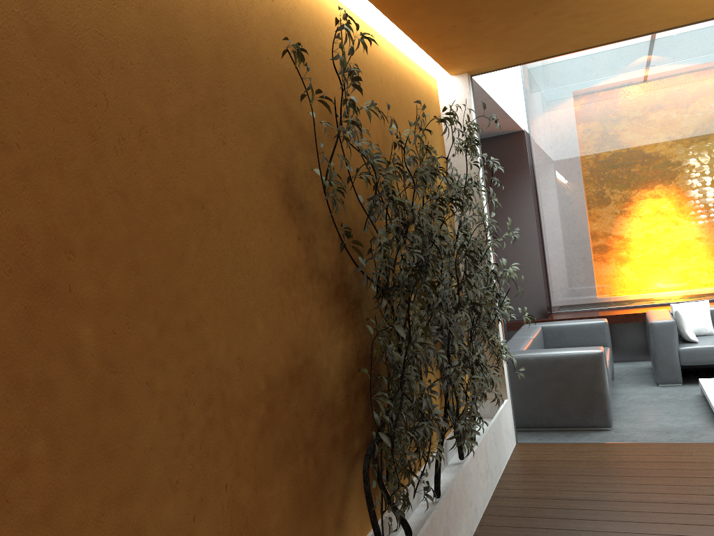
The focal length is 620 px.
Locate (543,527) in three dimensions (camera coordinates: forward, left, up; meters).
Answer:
(3.49, -1.05, -1.47)

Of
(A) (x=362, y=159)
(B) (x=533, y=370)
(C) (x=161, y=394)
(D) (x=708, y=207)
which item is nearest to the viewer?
(C) (x=161, y=394)

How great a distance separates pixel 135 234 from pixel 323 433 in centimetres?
124

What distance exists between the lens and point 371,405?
2.44 metres

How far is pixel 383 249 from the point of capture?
2.49 meters

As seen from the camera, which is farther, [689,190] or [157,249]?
[689,190]

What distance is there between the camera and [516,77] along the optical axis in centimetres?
771

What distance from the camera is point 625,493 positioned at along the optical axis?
12.5ft

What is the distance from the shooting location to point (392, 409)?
2719mm

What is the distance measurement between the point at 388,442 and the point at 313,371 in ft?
1.61

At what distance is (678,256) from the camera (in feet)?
25.1

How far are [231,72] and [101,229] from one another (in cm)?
89

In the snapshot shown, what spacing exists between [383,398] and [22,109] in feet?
5.24

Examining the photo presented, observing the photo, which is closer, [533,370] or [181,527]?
[181,527]

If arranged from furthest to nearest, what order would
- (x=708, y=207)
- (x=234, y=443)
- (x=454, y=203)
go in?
(x=708, y=207) → (x=454, y=203) → (x=234, y=443)

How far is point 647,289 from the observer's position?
7796 mm

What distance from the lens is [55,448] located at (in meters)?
1.38

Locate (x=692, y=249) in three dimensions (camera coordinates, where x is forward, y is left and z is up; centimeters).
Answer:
(758, -411, 23)

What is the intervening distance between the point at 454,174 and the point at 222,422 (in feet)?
9.87

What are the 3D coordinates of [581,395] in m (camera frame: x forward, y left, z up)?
(5.11, -1.85, -1.05)

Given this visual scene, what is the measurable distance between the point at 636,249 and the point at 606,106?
1.85 m

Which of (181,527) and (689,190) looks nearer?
(181,527)

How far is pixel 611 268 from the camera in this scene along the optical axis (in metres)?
7.95
